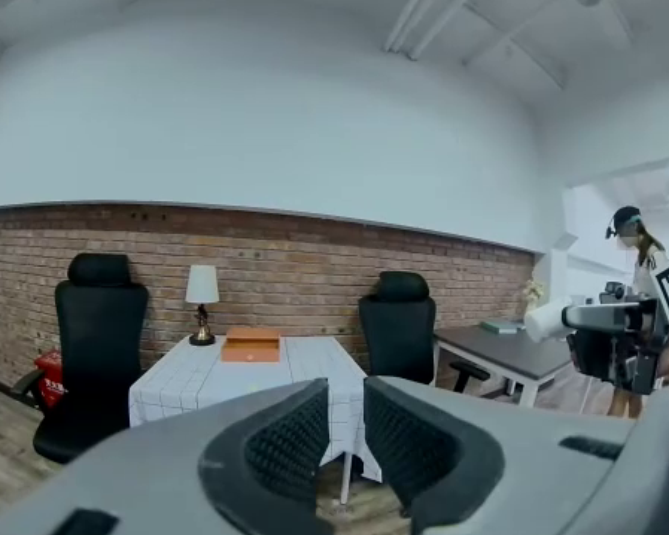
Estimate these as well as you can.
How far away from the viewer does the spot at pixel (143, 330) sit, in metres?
1.03 metres

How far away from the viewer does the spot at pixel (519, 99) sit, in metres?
1.70 metres

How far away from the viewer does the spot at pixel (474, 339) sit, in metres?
1.27 metres

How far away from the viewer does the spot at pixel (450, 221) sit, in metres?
1.37 metres

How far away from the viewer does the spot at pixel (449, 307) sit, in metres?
1.54 metres

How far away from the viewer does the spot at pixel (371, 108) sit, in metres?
1.22 metres

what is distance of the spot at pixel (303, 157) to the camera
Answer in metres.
1.12 metres

